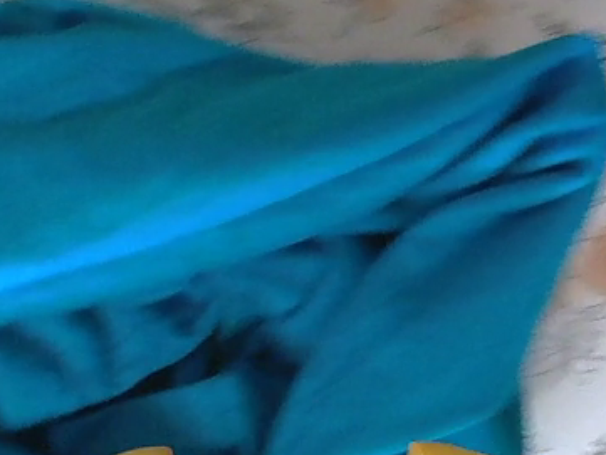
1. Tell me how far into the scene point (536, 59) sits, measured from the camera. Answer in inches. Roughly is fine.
6 in
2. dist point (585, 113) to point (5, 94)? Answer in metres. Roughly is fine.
0.17 m
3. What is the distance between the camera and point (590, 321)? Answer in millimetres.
226 mm
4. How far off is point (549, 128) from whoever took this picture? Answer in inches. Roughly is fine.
6 in
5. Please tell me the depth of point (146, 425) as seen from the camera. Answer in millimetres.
224 mm
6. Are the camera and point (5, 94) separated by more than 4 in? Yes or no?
Yes
